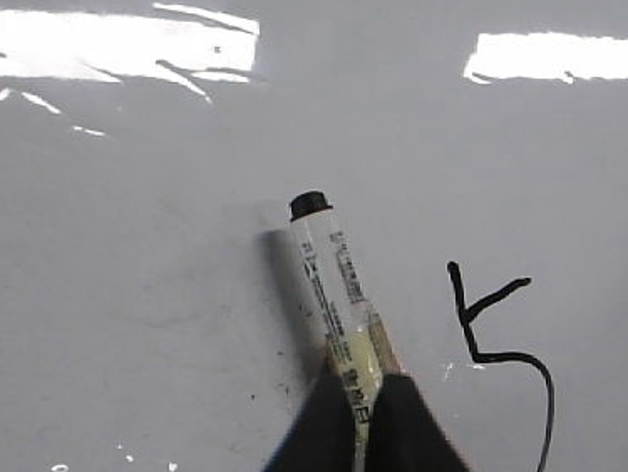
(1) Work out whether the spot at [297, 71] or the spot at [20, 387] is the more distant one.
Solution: spot at [297, 71]
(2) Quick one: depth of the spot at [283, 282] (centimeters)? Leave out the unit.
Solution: 29
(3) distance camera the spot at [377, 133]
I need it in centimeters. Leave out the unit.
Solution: 33
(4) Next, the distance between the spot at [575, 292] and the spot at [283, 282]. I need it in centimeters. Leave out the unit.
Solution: 16
